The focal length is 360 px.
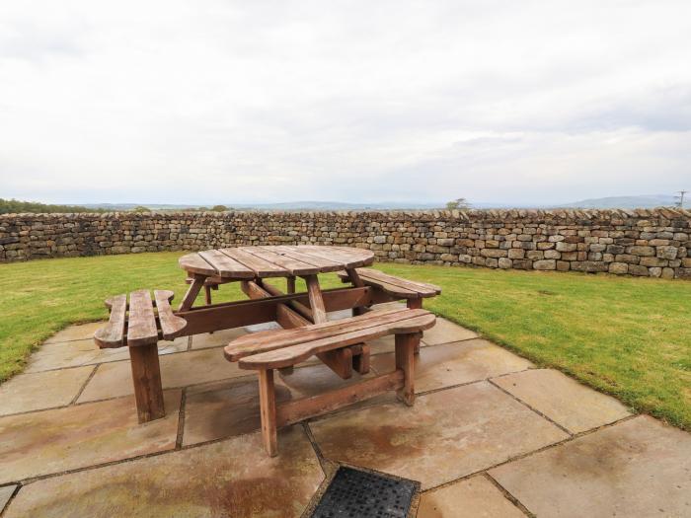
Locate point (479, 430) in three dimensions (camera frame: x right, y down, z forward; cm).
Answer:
(83, 107, 226)

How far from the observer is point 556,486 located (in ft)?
5.90

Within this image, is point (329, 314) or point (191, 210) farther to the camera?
point (191, 210)

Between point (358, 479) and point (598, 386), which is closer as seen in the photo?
point (358, 479)

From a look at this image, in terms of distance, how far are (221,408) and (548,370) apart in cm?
264

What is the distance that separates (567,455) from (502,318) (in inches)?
102

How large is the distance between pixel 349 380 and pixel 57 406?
6.92 ft

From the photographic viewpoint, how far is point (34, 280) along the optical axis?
24.7ft

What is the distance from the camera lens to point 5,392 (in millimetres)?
2773

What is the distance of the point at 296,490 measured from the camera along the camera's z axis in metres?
1.78

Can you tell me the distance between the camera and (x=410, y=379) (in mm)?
2500

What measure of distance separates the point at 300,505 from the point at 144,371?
4.44 ft

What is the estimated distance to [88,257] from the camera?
463 inches

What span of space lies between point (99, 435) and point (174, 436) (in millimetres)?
477

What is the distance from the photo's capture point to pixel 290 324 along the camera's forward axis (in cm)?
305

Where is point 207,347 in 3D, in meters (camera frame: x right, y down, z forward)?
(-1.39, 0.90, 3.65)

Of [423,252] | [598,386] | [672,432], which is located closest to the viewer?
[672,432]

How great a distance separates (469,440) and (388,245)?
334 inches

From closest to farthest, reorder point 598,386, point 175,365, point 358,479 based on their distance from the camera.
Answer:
point 358,479 → point 598,386 → point 175,365

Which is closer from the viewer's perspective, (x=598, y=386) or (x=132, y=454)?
(x=132, y=454)

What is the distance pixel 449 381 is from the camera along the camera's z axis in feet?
9.50

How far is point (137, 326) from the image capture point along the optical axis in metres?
2.41

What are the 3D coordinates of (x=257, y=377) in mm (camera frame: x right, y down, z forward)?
(-722, 968, 2961)
